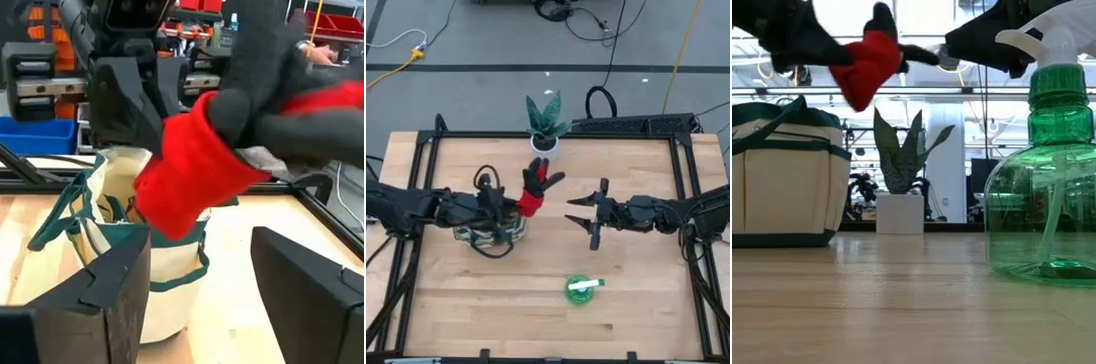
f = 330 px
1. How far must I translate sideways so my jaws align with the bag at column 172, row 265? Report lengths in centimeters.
0.8 cm to the left
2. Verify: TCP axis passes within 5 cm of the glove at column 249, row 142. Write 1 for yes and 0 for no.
1
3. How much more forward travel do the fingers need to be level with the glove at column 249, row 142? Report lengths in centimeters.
Approx. 6.6 cm
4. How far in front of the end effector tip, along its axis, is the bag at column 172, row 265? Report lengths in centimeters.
Approx. 12.3 cm
